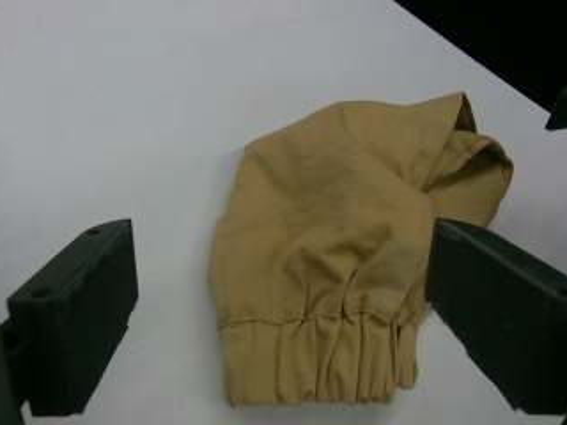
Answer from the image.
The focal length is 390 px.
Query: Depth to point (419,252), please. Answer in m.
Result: 0.178 metres
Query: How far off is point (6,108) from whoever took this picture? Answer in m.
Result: 0.254 metres
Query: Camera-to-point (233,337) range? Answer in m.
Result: 0.187 metres
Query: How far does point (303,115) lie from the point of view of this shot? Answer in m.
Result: 0.341 metres
